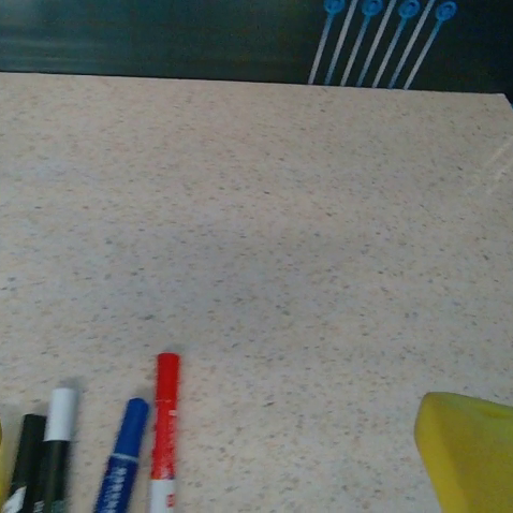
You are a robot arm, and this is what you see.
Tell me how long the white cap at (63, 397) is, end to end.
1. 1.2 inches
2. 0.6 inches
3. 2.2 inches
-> 1
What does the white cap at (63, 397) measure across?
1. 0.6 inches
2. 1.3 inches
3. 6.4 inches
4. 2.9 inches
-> 1
